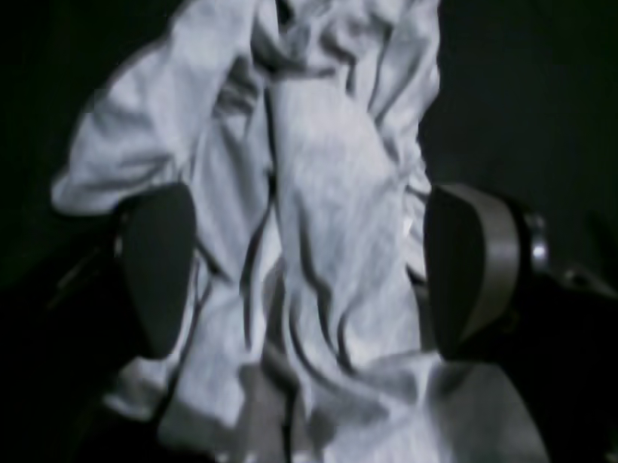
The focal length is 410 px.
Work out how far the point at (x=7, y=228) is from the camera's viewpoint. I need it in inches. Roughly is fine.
~10 in

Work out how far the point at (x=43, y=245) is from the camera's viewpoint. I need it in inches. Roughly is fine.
~10 in

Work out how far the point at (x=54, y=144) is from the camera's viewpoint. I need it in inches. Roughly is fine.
~11 in

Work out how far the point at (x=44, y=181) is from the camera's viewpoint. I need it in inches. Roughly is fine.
~11 in

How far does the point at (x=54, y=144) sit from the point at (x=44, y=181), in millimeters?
~29 mm

